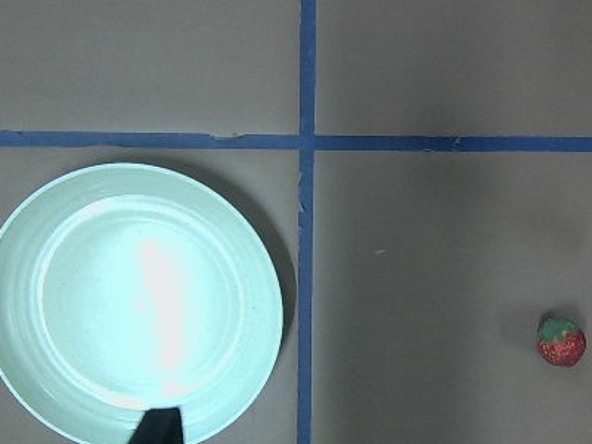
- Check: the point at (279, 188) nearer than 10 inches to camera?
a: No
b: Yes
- a
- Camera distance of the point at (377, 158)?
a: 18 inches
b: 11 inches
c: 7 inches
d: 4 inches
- a
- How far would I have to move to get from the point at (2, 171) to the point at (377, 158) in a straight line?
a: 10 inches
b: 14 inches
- a
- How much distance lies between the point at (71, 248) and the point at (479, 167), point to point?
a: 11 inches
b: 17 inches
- a
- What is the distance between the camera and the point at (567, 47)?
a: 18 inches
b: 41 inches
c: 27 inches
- a
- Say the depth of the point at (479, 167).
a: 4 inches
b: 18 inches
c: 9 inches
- b
